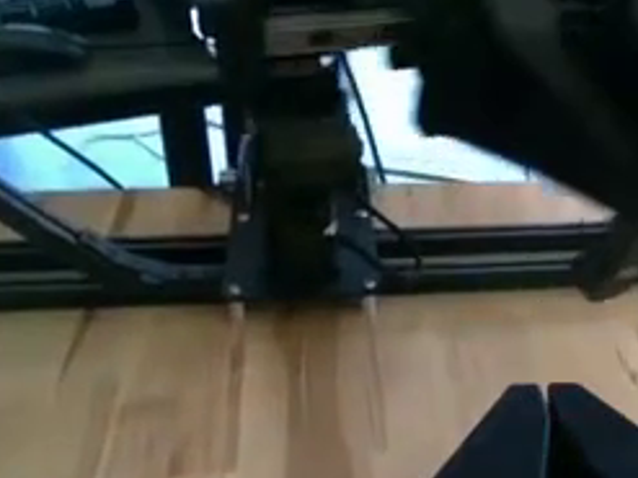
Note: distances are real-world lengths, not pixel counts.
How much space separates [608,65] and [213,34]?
0.749 metres

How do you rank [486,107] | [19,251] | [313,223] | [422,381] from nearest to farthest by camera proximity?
1. [486,107]
2. [422,381]
3. [313,223]
4. [19,251]

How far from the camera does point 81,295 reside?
0.704m

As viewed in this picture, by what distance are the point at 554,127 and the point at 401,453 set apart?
0.384 m

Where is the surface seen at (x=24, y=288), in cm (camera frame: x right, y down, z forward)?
(-22.5, 3.9, 70.9)

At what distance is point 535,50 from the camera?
21.4cm

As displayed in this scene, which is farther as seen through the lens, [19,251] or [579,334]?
[19,251]

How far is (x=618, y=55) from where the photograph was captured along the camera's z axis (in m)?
0.220

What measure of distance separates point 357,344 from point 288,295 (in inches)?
2.97

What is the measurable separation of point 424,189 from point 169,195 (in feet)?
0.808

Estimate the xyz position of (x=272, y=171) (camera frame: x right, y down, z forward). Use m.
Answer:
(-0.030, -0.049, 0.634)

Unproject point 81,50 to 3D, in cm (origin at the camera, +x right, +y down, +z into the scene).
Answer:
(-24.0, -19.6, 93.7)

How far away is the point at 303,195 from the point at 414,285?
121 millimetres

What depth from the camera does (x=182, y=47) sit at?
0.975 metres

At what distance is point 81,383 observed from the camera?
634mm

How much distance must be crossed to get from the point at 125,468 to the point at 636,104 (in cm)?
45.3

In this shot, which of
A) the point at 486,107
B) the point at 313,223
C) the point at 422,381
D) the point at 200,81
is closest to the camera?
the point at 486,107

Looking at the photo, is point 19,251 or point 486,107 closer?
point 486,107

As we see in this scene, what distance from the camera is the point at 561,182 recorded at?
0.221 metres

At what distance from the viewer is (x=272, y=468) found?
1.829 feet

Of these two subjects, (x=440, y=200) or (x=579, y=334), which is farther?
(x=440, y=200)

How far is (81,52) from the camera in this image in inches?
36.79

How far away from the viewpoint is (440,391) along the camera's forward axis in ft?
1.986
